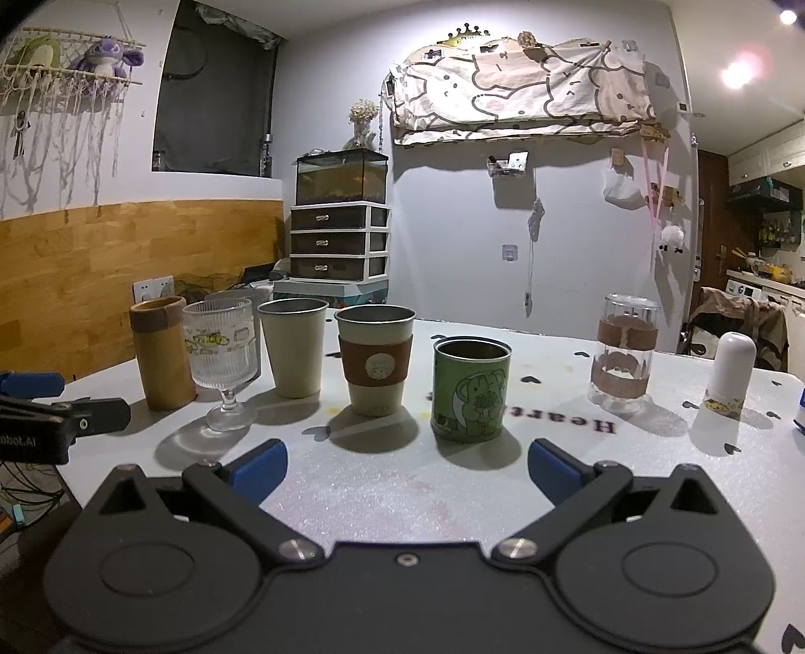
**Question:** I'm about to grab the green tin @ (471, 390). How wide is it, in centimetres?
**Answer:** 7 centimetres

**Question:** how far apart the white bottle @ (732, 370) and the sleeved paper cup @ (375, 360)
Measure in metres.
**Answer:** 0.44 metres

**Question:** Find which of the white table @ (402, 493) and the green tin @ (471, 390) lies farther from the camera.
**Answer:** the green tin

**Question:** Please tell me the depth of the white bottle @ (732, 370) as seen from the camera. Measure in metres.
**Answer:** 0.34 metres

